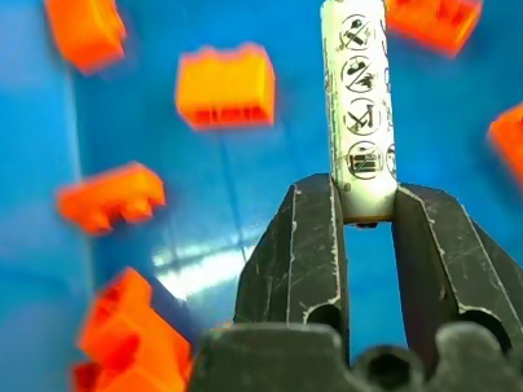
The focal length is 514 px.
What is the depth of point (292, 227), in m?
0.08
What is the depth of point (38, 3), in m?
0.20
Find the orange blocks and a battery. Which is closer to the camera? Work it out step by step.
Orange blocks: at (227, 84), depth ~ 17.9 cm
Battery: at (359, 106), depth ~ 10.7 cm
Comparison: 10.7 < 17.9
Answer: battery
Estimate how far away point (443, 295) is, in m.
0.07
